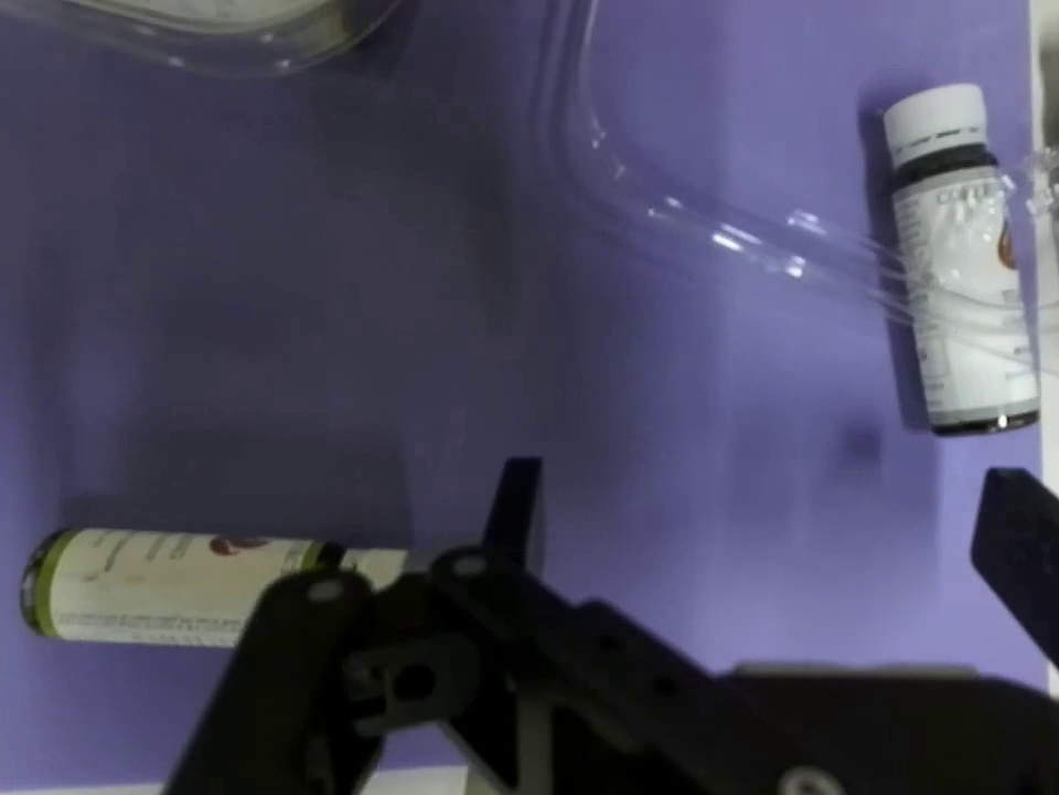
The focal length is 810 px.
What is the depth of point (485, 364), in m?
0.199
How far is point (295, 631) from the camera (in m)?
0.099
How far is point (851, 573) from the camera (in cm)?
20.4
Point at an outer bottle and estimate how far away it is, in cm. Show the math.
Pixel: (120, 586)
Endpoints: (178, 644), (183, 534)
Size in the image = sqrt((183 - 178)**2 + (644 - 534)**2) = 110 px
True size ~ 2.3 cm
Distance = focal length * true size / size in the image = 810 * 2.3 / 110 = 16.9 cm
